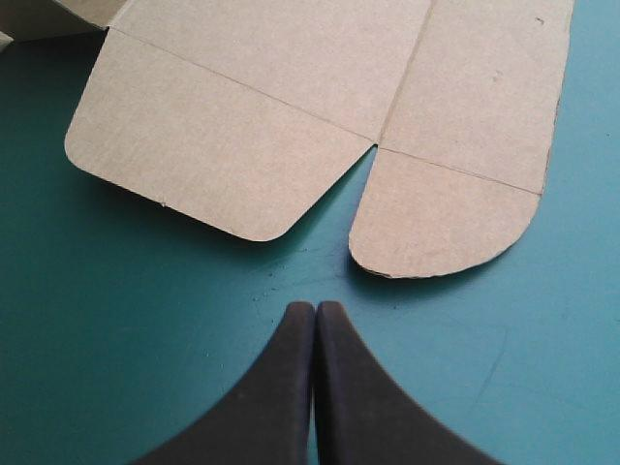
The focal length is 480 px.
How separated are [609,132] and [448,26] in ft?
0.429

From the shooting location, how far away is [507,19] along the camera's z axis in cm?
35.5

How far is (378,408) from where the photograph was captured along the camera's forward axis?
0.243ft

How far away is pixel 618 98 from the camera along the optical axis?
319 mm

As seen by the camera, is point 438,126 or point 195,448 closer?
point 195,448

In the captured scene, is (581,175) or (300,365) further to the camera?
(581,175)

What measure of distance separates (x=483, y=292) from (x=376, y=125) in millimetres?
119

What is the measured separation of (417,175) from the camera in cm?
28.0

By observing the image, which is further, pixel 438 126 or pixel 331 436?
pixel 438 126

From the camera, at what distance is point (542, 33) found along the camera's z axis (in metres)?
0.348

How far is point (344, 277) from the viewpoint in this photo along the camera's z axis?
0.254m

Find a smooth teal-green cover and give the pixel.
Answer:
(144, 339)

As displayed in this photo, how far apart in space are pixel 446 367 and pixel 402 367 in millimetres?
21

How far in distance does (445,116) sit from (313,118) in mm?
84

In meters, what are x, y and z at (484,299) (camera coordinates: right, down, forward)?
(0.089, 0.046, 0.245)

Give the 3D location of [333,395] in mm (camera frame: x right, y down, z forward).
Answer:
(4, 30, 78)

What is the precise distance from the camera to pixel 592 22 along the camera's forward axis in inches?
14.08

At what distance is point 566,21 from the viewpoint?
0.354 meters
